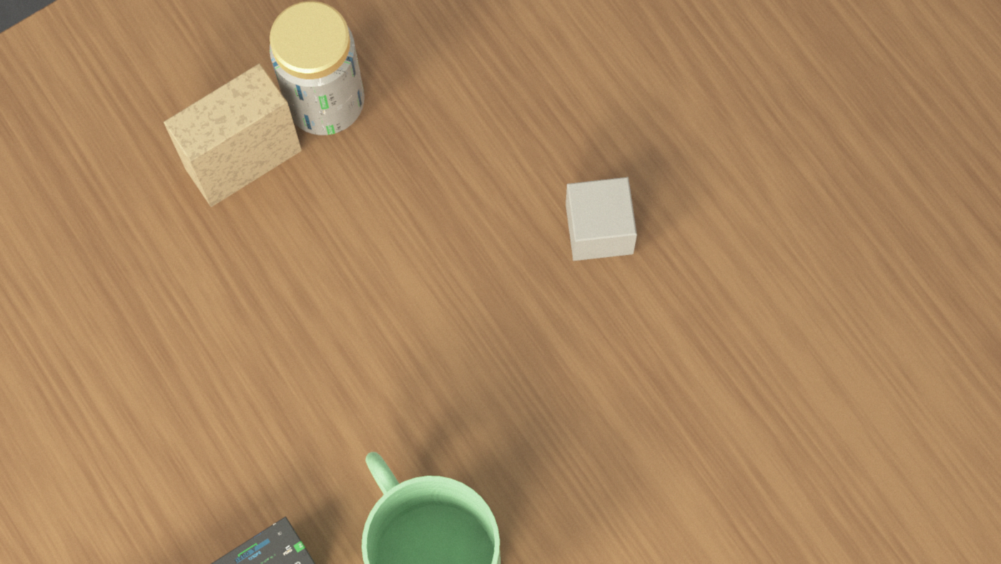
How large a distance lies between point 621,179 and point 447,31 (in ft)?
0.64

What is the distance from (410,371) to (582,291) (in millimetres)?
139

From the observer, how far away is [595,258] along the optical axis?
52.95 inches

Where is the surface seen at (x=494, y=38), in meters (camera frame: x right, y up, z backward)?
(-0.005, 0.187, -1.402)

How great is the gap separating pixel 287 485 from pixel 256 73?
11.51 inches

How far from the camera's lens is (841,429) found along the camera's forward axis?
1305 mm

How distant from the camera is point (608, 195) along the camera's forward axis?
131.4 centimetres

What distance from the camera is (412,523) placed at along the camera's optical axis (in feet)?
4.21

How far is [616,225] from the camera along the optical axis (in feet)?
4.29

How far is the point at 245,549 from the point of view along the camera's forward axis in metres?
1.25

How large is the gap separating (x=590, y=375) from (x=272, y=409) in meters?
0.23

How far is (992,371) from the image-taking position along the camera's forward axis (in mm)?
1317

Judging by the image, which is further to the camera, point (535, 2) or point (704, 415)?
point (535, 2)

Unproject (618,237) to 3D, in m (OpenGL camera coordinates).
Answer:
(0.085, 0.031, -1.308)

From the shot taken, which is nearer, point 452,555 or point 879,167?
point 452,555

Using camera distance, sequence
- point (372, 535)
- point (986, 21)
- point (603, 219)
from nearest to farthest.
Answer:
point (372, 535)
point (603, 219)
point (986, 21)

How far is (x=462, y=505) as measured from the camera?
4.149 ft
